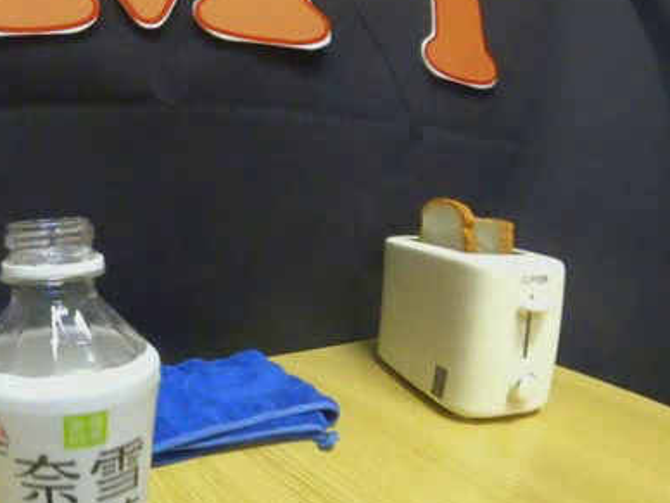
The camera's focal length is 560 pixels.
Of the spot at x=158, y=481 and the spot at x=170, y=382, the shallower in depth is the spot at x=158, y=481.
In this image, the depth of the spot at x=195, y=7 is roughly 53.1 cm.
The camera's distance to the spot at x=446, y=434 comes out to 49.8 cm.
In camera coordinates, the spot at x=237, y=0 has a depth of 55.8 cm.
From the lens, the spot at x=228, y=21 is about 55.3 cm away.
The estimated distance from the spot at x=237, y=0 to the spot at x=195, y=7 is 5.3 cm.
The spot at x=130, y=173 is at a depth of 52.5 cm.
